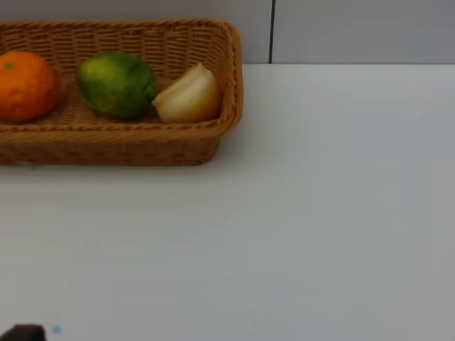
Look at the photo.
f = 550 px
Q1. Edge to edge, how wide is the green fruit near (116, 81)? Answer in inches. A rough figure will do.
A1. About 3 in across.

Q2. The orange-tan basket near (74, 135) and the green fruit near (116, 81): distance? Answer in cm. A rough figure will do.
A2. Looks like 8 cm.

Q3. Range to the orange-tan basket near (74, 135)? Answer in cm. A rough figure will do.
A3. About 48 cm from the camera.

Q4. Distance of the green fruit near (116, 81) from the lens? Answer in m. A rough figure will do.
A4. 0.53 m.

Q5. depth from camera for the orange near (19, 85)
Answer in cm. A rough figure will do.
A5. The depth is 53 cm.

